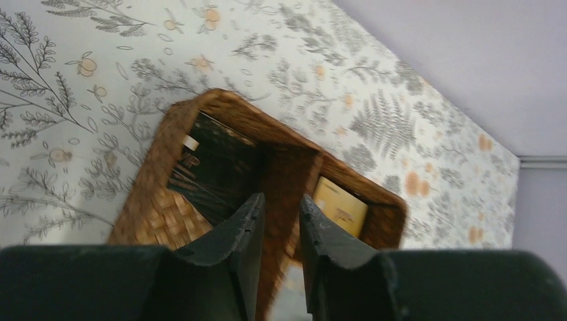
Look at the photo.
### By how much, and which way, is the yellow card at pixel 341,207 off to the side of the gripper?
Right by 6.6 centimeters.

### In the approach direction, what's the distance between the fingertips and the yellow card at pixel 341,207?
9.1 centimeters.

